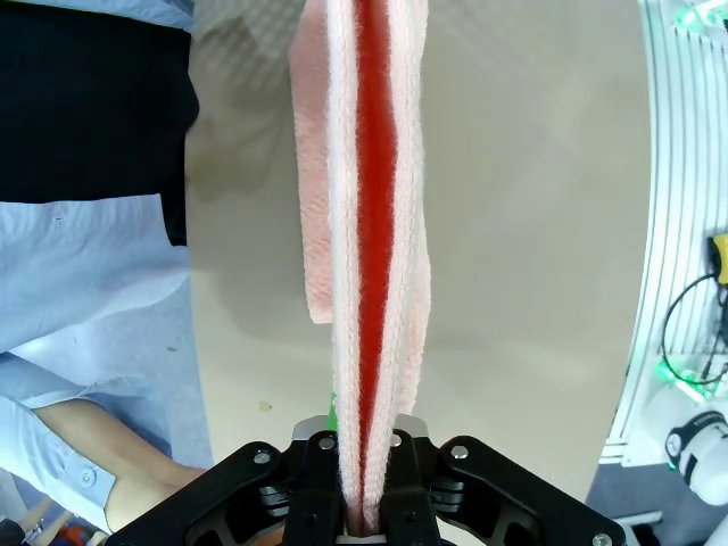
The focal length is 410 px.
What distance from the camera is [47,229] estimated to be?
0.31 m

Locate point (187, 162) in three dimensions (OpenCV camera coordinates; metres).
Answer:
(-0.230, -0.154, 0.492)

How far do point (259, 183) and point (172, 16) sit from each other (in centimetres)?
24.8

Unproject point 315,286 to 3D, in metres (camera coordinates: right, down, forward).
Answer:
(-0.056, 0.008, 0.482)

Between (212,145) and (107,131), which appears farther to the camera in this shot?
(212,145)

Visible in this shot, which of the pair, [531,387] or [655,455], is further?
[655,455]

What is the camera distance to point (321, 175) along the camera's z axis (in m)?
0.45

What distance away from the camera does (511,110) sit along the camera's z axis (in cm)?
42.6

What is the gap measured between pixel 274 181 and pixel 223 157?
0.253 feet

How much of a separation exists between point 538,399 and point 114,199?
1.866 ft

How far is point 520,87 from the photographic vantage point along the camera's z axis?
417mm

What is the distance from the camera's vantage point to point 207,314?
0.53 meters

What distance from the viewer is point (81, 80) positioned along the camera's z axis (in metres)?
0.30

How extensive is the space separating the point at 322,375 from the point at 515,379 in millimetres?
251

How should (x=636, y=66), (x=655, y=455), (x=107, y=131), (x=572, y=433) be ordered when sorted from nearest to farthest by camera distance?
(x=107, y=131) < (x=636, y=66) < (x=572, y=433) < (x=655, y=455)

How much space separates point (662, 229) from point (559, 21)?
1.257 ft

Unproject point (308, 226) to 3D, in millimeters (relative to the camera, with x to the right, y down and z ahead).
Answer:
(-63, -61, 470)

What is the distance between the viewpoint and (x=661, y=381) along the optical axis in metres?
0.60

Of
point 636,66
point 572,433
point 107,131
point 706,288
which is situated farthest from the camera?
point 706,288

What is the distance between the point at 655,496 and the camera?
1482 mm

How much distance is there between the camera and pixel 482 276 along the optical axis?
47.2cm

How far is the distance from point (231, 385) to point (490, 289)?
37.3cm

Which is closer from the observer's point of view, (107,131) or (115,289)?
(107,131)
